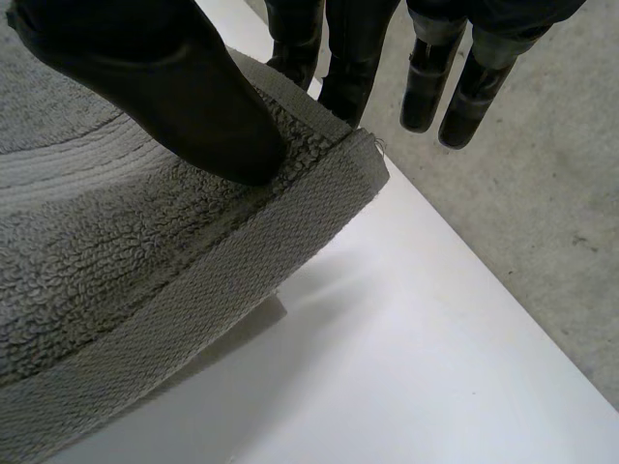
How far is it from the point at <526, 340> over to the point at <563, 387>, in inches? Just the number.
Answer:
2.3
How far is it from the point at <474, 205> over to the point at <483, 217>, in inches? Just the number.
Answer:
0.8
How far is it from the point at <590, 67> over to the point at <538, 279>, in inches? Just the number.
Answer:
10.3
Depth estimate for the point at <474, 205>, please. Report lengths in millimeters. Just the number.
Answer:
526
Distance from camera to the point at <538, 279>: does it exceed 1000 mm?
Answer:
No.
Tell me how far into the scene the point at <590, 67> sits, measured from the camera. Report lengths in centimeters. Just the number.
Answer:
43.3
